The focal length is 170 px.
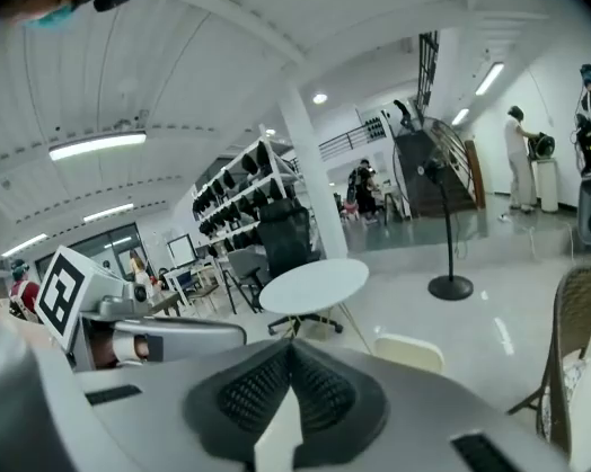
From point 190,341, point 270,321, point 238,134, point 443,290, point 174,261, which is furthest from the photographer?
point 238,134

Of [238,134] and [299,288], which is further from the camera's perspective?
[238,134]

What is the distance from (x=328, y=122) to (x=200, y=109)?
720.4 cm

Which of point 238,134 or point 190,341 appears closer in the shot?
point 190,341

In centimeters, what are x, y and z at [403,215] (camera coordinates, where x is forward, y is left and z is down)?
(330.2, -227.2, -47.2)

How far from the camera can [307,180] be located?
2079mm

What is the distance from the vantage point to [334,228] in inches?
81.39

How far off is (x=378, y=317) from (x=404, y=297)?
1.150 feet

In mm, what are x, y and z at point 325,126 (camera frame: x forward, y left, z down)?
(7666, -1439, -5335)

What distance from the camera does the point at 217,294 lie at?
299.9cm

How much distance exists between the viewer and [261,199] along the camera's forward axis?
1.921 meters

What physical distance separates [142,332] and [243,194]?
211.4 cm

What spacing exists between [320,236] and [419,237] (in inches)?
50.92

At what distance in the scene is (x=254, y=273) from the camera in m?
1.360

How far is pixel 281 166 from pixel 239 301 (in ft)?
6.461

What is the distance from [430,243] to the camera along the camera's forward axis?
1.622m

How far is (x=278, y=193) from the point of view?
1.762 meters

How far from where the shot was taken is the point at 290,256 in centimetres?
152.4

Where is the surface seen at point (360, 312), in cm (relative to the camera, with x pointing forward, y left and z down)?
(137.1, -58.3, 67.3)

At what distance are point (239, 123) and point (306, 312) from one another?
3084 mm

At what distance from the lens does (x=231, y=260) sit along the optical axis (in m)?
1.628

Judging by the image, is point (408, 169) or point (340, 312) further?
point (408, 169)

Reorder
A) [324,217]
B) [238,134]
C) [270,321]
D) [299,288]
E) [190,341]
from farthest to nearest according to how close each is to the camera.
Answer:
1. [238,134]
2. [324,217]
3. [270,321]
4. [299,288]
5. [190,341]
